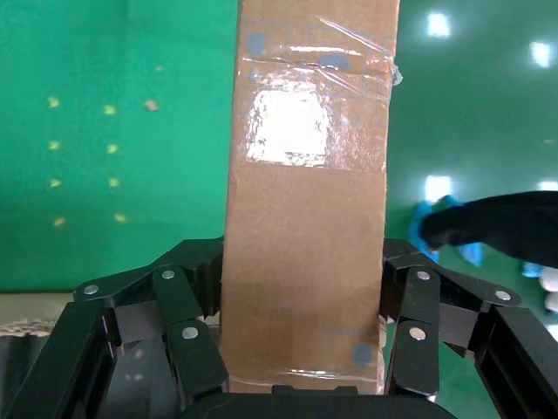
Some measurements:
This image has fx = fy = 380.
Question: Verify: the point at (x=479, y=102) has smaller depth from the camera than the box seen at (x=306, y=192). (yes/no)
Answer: No.

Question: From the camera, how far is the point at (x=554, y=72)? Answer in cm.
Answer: 96.4 cm.

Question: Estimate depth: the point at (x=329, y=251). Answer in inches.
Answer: 4.7 in.

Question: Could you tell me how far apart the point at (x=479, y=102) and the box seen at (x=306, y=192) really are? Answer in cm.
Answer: 91.6 cm.

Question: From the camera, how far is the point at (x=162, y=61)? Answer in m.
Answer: 0.584 m.

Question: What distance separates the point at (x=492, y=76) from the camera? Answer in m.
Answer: 0.893 m.

